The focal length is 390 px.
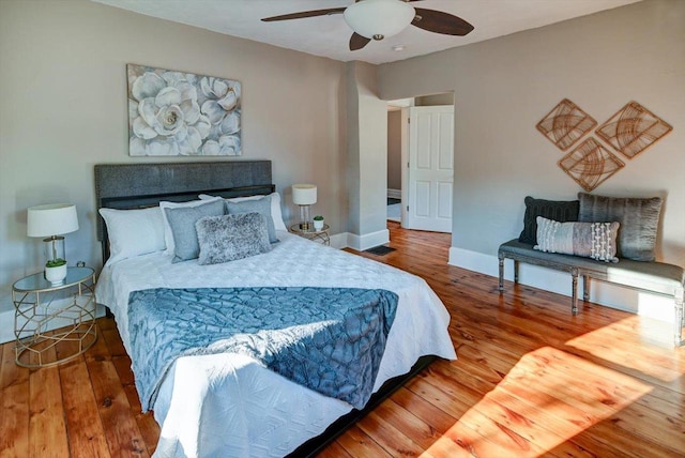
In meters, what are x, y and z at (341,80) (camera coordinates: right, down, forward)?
(-0.01, -1.91, 5.08)

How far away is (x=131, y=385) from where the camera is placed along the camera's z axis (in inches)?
94.3

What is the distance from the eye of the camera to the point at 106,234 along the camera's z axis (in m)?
3.20

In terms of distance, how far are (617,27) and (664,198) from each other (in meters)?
1.45

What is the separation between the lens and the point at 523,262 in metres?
3.80

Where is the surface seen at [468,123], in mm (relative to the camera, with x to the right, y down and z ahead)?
(1403, -1176, 4391)

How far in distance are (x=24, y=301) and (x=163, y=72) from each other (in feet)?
7.05

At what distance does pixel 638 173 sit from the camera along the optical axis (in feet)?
10.7

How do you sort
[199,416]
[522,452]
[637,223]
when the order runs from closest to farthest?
[199,416], [522,452], [637,223]

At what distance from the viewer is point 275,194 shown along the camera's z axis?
4031mm

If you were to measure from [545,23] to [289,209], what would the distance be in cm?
319

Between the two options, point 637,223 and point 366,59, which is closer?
point 637,223

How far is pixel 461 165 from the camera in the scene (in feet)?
14.8

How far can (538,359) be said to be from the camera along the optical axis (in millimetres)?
2658

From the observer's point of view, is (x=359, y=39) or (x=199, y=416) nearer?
(x=199, y=416)

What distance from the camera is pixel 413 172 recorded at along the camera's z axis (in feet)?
21.6

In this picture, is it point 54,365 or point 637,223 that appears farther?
point 637,223

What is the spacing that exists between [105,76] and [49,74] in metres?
0.37

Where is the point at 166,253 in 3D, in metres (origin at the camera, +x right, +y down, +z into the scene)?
(-1.38, 0.19, 3.09)

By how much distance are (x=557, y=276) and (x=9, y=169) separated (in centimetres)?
464

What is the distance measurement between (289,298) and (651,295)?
3.00 m

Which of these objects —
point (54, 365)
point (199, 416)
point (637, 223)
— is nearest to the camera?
point (199, 416)

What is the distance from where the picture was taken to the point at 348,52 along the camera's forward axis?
460cm
